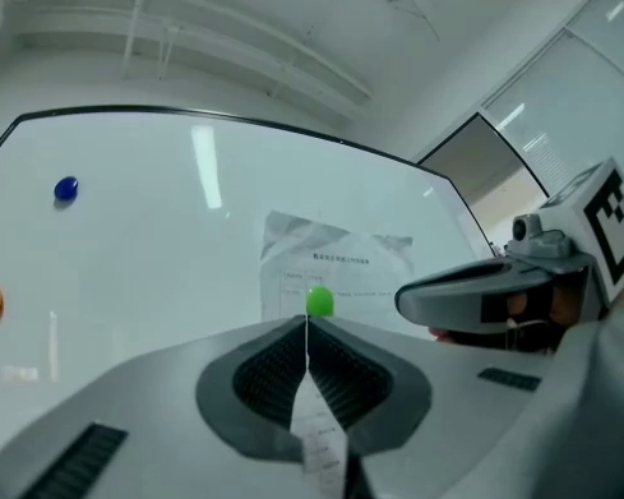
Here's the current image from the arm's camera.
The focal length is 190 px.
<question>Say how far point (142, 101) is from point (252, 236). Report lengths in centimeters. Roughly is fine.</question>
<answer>133 cm</answer>
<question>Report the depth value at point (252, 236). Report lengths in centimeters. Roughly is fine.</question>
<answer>19 cm</answer>
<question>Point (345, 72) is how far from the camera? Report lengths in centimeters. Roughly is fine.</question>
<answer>148 cm</answer>
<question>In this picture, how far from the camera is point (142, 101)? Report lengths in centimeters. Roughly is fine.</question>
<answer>68 cm</answer>
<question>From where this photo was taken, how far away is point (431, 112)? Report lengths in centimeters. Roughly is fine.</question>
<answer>126 cm</answer>
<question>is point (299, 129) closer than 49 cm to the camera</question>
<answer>Yes</answer>
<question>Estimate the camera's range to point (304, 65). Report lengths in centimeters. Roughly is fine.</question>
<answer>133 cm</answer>
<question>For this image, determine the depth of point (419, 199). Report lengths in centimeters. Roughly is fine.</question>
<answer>41 cm</answer>
